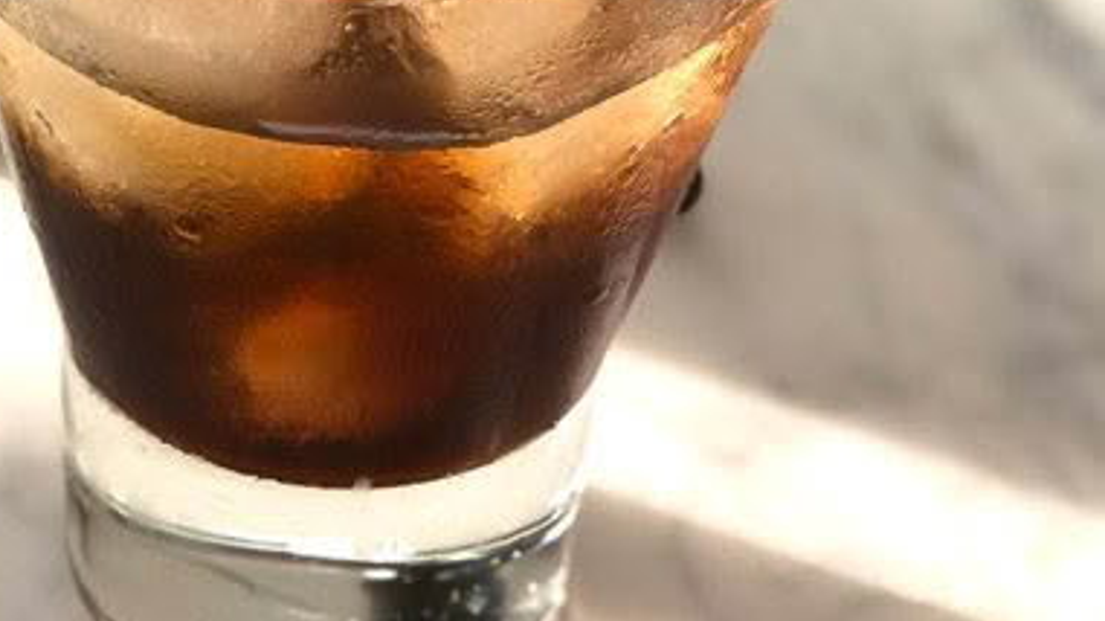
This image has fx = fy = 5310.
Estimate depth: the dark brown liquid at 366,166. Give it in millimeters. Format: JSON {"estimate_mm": 510}
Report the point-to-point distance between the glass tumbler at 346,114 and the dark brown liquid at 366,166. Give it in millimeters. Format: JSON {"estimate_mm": 7}
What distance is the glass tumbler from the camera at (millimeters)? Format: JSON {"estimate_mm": 507}
